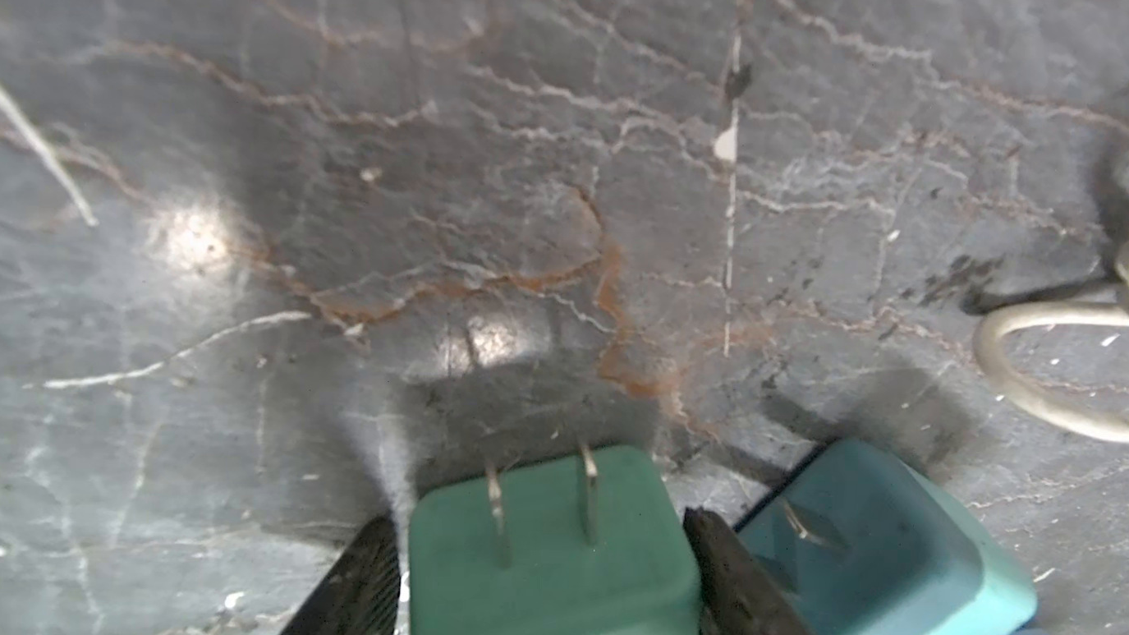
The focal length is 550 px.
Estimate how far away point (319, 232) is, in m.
0.07
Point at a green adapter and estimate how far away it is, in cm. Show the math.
Location: (556, 583)
Edge pixels: (409, 608), (698, 600)
Size in pixels = √((698 - 409)² + (608 - 600)²) = 289 px
Physical size ≈ 3.8 cm
Depth = focal length × physical size / size in pixels = 550 × 3.8 / 289 = 7.2 cm
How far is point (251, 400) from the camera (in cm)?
7.6
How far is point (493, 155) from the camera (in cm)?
6.7
